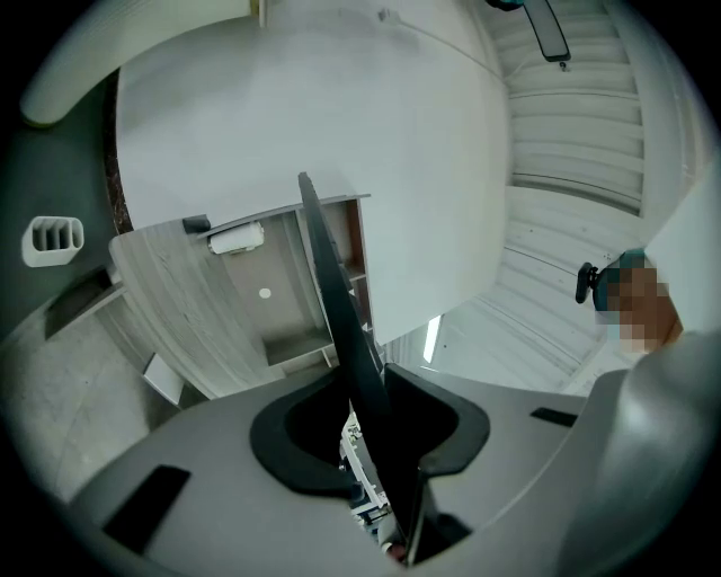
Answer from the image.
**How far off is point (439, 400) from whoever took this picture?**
6.2 cm

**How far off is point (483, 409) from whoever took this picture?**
5.0 cm

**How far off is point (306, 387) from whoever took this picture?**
7.3 cm

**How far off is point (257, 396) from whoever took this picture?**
6.2 cm

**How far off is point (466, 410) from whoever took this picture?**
5.2 cm

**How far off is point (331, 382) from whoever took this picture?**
8.0 cm

